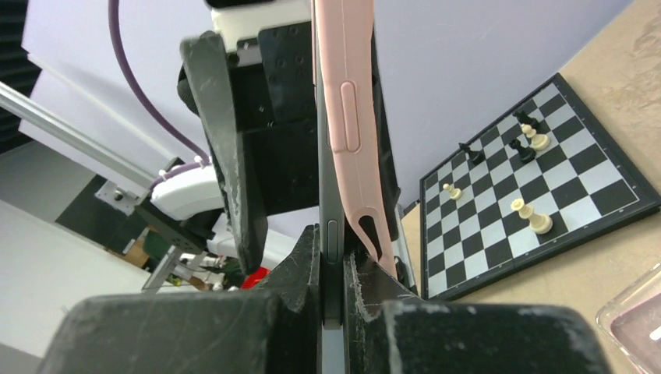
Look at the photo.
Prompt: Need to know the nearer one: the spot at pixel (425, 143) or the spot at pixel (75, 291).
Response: the spot at pixel (425, 143)

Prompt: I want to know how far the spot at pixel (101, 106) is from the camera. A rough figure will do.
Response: roughly 85 cm

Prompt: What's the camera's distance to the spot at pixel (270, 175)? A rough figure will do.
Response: roughly 19 cm

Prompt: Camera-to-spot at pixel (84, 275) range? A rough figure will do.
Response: roughly 251 cm

